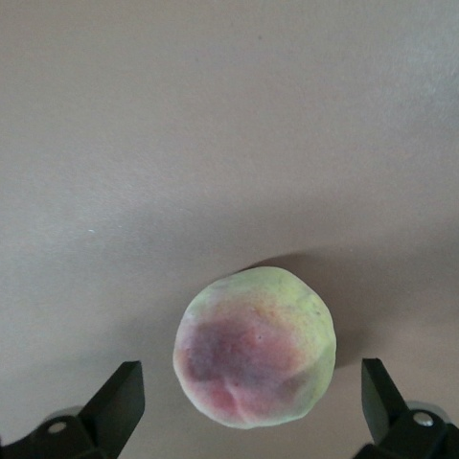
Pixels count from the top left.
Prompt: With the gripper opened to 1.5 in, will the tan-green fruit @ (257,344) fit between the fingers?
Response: no

